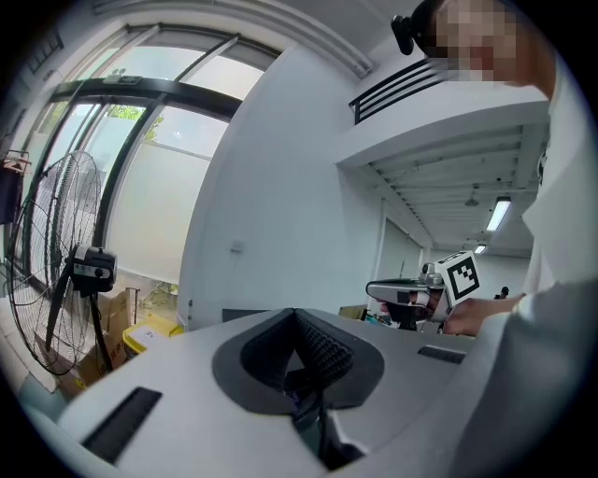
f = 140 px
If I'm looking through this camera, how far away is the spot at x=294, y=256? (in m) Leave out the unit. 1.256
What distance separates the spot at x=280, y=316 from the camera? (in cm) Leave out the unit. 9.6
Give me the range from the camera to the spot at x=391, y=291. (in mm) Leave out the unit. 203
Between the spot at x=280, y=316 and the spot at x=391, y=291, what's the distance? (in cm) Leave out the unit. 20.3
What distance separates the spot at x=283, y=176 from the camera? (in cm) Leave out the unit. 115.8
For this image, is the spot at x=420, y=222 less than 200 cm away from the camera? No
